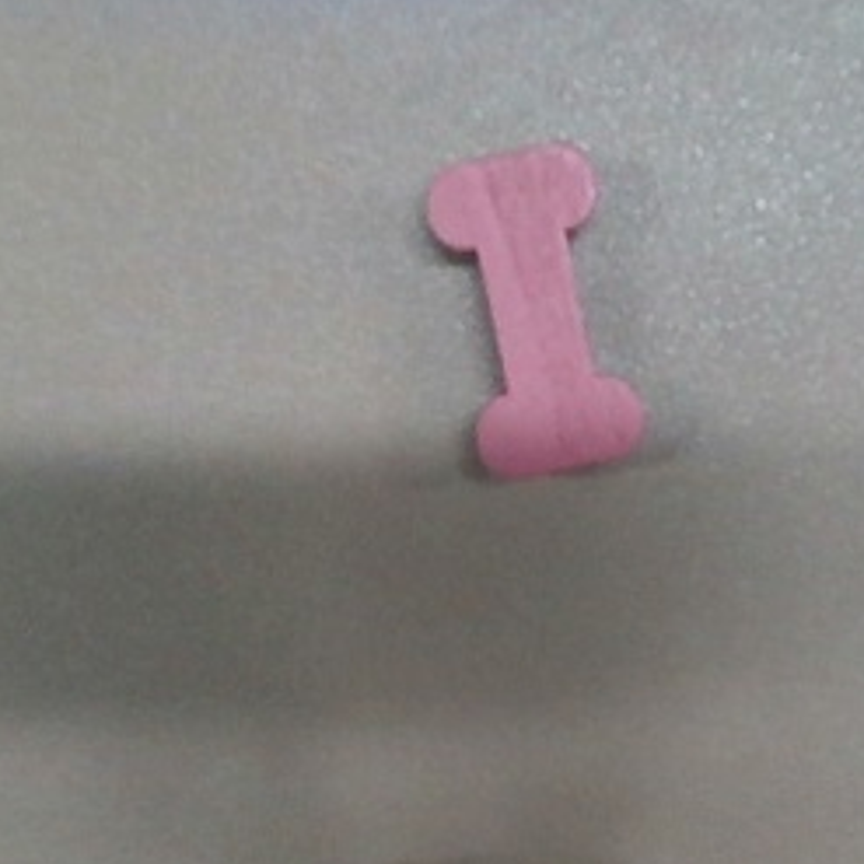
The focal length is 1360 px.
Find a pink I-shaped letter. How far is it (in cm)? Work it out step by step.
Location: (508, 208)
Edges: (501, 153), (568, 472)
Size in pixels = √((568 − 501)² + (472 − 153)²) = 326 px
True size ≈ 3.2 cm
Distance from the camera = focal length × true size ÷ size in pixels = 1360 × 3.2 ÷ 326 = 13.3 cm
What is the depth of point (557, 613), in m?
0.148
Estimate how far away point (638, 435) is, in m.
0.140
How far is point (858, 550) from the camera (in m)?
0.148
